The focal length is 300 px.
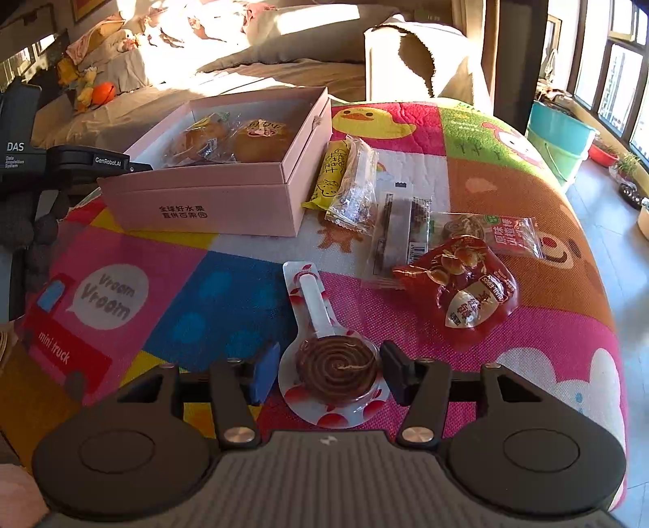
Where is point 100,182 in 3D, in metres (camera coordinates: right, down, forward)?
(-0.214, -0.086, 0.216)

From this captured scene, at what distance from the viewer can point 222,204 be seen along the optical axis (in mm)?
221

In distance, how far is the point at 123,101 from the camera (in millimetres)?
1093

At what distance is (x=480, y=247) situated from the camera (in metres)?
0.194

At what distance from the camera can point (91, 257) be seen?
0.239m

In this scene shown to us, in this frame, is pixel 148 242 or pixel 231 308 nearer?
pixel 231 308

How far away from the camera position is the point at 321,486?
1.68 inches

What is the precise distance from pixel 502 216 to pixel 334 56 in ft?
3.847

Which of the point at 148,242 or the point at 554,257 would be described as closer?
the point at 554,257

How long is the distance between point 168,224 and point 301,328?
172mm

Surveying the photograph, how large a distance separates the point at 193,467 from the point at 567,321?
9.44 inches

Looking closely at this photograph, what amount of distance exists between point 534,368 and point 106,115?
164.4 cm

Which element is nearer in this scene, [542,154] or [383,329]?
[383,329]

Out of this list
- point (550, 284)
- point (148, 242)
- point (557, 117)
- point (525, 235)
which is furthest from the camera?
point (557, 117)

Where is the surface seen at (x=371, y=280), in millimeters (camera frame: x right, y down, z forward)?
(30, 4, 211)

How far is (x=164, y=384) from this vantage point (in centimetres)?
7.4

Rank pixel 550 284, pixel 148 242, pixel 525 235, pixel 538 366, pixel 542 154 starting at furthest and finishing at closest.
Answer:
pixel 542 154, pixel 148 242, pixel 525 235, pixel 550 284, pixel 538 366

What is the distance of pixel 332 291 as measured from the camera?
0.207 meters

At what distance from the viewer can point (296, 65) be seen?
0.946 metres

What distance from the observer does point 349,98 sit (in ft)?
2.300

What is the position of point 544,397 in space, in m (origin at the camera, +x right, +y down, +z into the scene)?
(0.058, 0.033, 0.061)

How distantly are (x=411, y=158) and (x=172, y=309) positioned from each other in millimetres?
289

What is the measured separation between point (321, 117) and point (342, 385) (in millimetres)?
261
